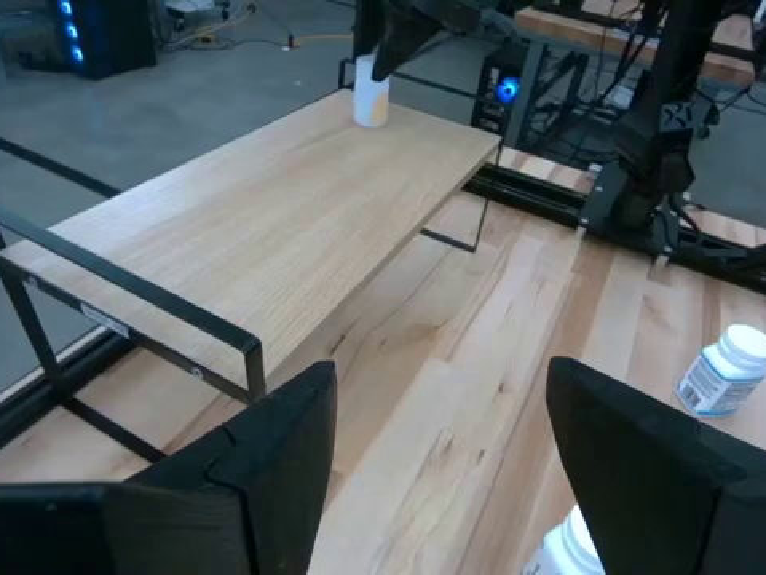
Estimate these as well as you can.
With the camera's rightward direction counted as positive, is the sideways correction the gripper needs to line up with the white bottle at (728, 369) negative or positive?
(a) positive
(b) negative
a

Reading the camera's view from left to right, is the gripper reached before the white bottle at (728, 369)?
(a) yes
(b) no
a

